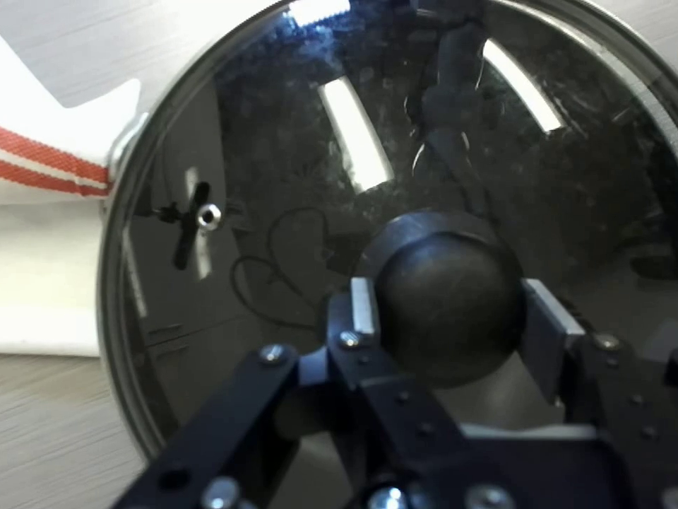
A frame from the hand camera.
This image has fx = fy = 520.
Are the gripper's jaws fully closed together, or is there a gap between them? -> There is a gap between the jaws, with a knob in it.
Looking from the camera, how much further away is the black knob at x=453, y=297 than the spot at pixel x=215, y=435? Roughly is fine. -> The extra depth of the black knob at x=453, y=297 over the spot at pixel x=215, y=435 is 0.06m.
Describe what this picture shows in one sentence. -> A black gripper is reaching for the round black knob of a shiny glass lid, with a white cloth with red stripes at the left on a light wood-look surface.
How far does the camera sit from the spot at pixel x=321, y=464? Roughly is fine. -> The distance from the camera to the spot at pixel x=321, y=464 is 0.21m.
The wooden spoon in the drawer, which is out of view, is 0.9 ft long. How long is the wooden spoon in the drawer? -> The wooden spoon is 0.9 ft long.
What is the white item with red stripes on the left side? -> It looks like a cloth, probably a kitchen towel.
